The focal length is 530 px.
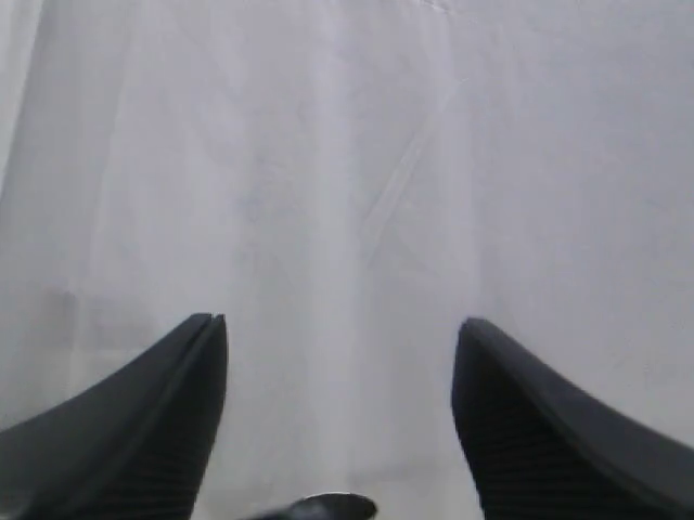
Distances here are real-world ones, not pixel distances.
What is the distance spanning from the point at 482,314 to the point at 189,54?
521mm

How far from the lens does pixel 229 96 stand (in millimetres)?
704

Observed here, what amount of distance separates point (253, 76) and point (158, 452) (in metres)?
0.681

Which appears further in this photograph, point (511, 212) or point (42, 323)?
point (511, 212)

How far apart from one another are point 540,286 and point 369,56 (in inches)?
15.78

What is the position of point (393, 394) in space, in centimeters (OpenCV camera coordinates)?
(6.3, 21.0, 70.7)

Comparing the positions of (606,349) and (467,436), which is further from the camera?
(606,349)

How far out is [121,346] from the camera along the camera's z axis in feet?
2.101

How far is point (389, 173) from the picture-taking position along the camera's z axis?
0.731 meters

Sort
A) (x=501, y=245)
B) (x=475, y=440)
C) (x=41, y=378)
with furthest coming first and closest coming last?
(x=501, y=245) → (x=41, y=378) → (x=475, y=440)

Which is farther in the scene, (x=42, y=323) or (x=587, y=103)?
(x=587, y=103)

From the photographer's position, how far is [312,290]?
0.692m

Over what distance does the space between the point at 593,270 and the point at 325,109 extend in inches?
17.53

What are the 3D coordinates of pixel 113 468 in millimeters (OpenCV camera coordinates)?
(-28, 28, 64)

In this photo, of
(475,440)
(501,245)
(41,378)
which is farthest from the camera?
(501,245)

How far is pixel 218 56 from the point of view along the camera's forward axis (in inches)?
27.65

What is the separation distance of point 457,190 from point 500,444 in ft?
2.202

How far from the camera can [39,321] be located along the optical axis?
624mm

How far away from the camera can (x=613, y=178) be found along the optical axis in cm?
77.9

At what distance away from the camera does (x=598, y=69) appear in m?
0.785

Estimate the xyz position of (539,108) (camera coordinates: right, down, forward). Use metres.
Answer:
(0.278, -0.182, 0.771)

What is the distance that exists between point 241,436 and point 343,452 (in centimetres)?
13.1

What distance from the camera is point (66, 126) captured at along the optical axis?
2.125ft
